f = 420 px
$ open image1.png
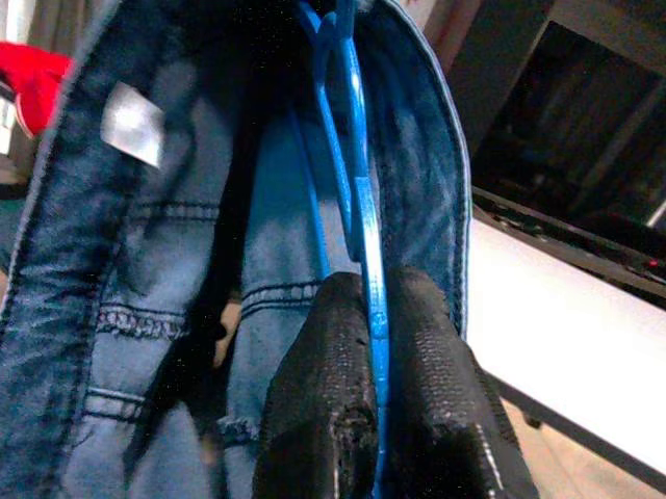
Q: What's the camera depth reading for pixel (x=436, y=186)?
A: approx. 13.9 cm
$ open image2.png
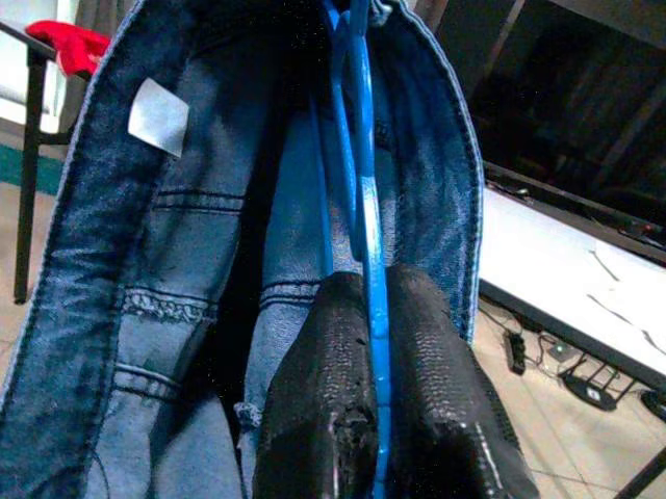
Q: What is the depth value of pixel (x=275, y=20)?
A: approx. 16.3 cm
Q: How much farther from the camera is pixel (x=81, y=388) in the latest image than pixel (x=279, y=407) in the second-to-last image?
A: 10.0 cm
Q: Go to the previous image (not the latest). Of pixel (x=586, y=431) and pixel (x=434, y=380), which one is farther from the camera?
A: pixel (x=586, y=431)
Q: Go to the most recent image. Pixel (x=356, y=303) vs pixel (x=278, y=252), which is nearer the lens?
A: pixel (x=356, y=303)
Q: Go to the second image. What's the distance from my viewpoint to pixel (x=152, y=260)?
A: approx. 17.7 cm
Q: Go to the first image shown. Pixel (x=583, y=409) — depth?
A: approx. 40.1 cm
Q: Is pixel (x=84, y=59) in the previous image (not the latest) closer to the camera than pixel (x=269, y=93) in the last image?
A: yes
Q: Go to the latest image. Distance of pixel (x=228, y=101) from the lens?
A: approx. 17.3 cm
